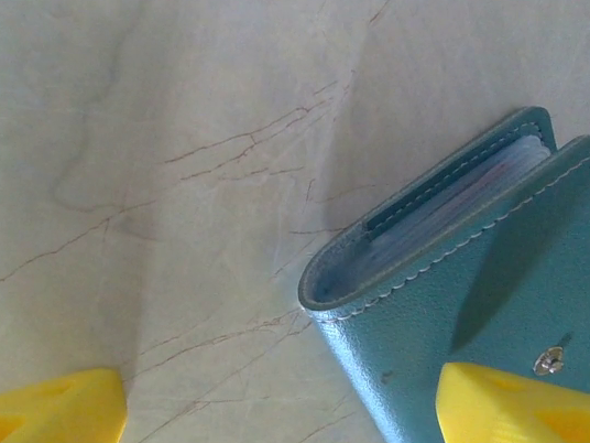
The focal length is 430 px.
| the card holder @ (x=524, y=279) vertical alignment error from the gripper axis, hand camera | Up: 2.1 centimetres |
| the card holder @ (x=524, y=279) distance along gripper axis | 0.9 centimetres |
